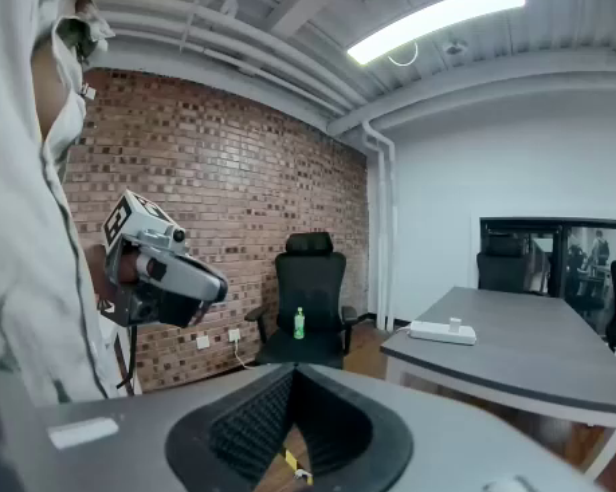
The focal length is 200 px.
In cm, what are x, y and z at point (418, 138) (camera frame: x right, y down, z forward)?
(128.3, -126.7, 212.3)

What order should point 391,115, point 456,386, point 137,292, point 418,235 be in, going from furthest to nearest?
point 418,235, point 391,115, point 456,386, point 137,292

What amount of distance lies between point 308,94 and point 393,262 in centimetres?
191.5

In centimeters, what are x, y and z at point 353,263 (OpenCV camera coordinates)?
(55.1, 20.6, 241.9)

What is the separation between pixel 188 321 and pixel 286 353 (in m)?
0.968

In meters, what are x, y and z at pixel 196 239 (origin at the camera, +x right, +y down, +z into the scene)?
(-0.736, -0.055, 1.241)

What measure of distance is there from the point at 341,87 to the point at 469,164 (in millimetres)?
1450

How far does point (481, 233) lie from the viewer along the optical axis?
1679 millimetres

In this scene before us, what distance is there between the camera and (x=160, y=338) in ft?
3.400

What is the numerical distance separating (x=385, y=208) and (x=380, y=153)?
652 millimetres

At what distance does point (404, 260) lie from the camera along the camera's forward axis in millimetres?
2249

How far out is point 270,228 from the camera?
163.9 centimetres

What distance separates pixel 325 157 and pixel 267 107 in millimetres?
774

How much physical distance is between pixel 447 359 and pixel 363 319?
226.4 cm

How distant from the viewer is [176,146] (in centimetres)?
114.1

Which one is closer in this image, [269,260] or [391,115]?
[269,260]

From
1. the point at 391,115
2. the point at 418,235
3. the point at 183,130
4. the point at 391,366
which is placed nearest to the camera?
the point at 391,366

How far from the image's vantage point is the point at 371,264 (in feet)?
8.612

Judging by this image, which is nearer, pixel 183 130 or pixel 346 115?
pixel 183 130

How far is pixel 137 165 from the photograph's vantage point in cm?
98.2

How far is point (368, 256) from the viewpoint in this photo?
2653 millimetres

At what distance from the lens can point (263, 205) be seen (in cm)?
160.1
